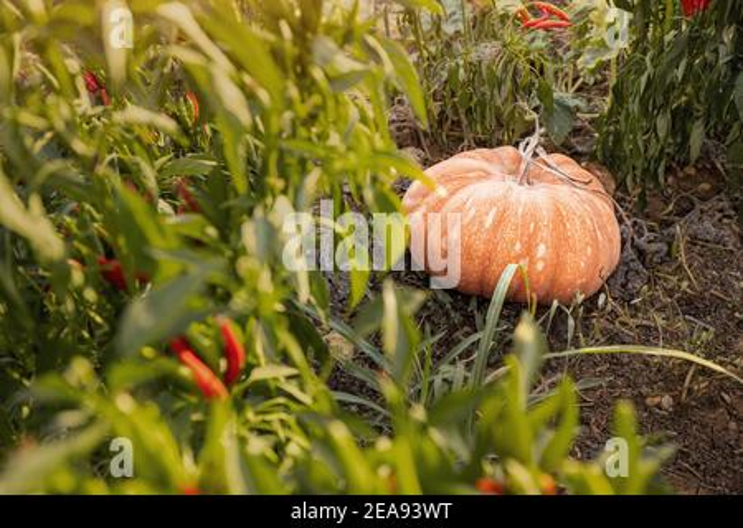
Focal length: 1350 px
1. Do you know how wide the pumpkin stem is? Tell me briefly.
Approximately 0.02 m.
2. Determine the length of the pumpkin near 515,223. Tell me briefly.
0.34 m end to end.
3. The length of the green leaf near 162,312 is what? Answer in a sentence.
It measures roughly 0.10 m.
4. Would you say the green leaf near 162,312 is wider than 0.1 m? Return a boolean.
false
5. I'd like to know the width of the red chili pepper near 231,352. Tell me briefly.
0.02 m
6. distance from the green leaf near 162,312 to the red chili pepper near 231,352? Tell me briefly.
0.13 m
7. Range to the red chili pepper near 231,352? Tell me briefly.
Roughly 1.28 m.
